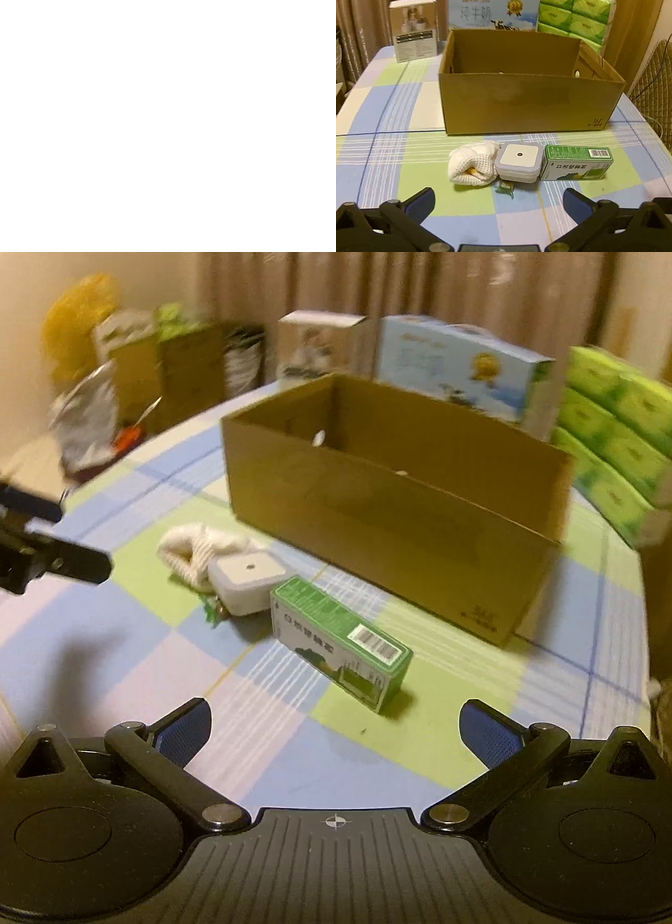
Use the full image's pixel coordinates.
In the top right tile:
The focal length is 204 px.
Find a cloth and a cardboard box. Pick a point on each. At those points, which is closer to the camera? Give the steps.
Cloth: pixel (472, 164), depth: about 28.1 cm
Cardboard box: pixel (526, 103), depth: about 33.2 cm
Depths: 28.1 < 33.2
Closer: cloth
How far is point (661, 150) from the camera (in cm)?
39.3
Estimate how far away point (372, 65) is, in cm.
52.7
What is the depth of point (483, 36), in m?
0.429
